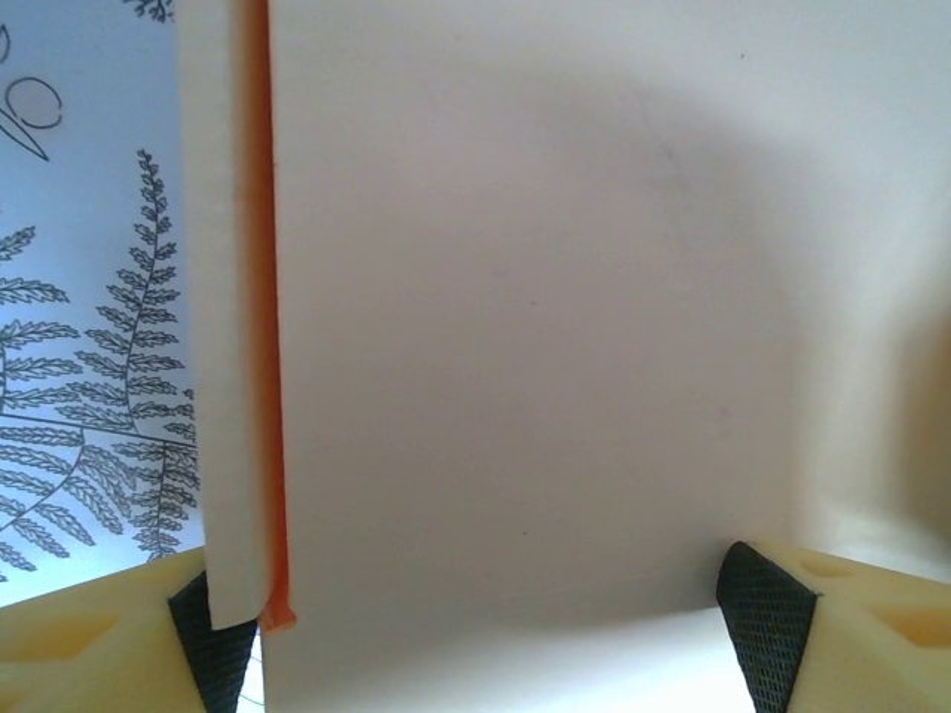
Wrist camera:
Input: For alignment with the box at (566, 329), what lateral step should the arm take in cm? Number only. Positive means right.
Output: 1.1
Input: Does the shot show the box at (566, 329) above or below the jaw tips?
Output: above
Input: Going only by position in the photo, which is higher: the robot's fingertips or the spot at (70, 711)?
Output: the robot's fingertips
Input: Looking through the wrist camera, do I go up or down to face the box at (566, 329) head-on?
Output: up
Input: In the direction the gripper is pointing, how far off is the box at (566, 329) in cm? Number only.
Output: 1.0
